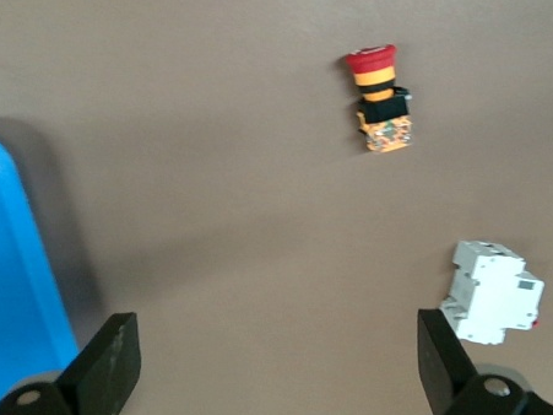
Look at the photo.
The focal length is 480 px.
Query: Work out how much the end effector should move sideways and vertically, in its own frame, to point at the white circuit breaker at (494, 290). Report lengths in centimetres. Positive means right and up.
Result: +16, -8
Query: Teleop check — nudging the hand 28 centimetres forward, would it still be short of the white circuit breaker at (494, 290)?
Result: nope
